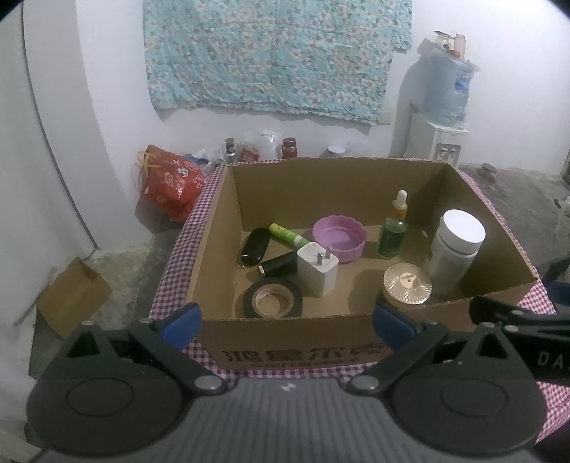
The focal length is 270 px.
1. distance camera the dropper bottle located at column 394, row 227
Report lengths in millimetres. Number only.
310
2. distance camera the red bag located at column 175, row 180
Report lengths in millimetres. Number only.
948
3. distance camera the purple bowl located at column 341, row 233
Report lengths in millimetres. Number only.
373
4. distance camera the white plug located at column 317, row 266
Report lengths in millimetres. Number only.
279
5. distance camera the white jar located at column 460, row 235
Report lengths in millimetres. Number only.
222
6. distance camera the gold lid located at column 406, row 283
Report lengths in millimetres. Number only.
262
